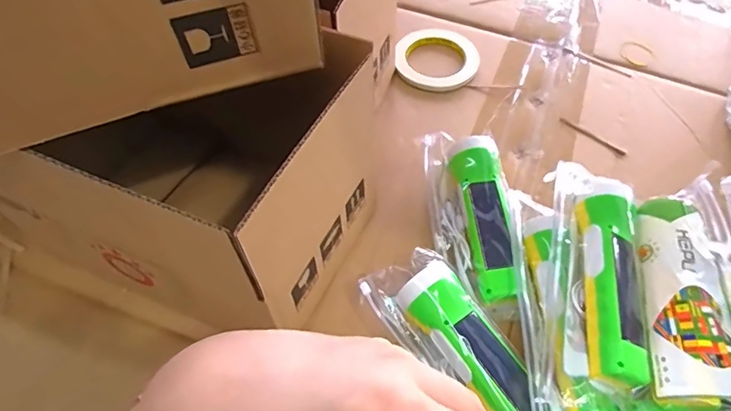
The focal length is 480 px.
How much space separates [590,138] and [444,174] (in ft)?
0.639

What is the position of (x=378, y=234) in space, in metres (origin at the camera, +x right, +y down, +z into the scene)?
(0.015, 0.029, 0.497)

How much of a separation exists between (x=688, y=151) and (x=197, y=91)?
0.536 metres

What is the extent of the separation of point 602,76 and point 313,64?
454 mm

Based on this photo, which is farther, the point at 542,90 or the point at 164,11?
the point at 542,90

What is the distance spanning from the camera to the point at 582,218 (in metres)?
0.409

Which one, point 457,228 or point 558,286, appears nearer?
point 558,286

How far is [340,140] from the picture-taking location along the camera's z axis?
1.322 ft

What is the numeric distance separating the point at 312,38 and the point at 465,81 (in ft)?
1.131

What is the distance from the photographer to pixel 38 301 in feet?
1.545

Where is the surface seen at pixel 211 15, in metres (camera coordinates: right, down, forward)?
(-0.084, -0.105, 0.275)

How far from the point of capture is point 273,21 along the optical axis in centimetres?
29.0

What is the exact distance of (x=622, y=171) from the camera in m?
0.525

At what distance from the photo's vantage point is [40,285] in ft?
1.565

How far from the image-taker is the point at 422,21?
68.3 centimetres

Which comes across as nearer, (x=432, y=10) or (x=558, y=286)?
(x=558, y=286)

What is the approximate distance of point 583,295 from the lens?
0.391 m

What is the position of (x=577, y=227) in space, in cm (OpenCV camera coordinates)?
(18.6, 2.0, 40.7)

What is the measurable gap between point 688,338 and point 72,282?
519 mm

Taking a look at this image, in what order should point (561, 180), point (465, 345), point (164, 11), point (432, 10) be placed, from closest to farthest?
1. point (164, 11)
2. point (465, 345)
3. point (561, 180)
4. point (432, 10)

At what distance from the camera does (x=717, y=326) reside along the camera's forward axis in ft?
1.096

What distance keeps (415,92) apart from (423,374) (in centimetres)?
45.0

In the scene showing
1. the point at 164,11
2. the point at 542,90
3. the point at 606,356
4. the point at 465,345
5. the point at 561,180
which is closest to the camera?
the point at 164,11
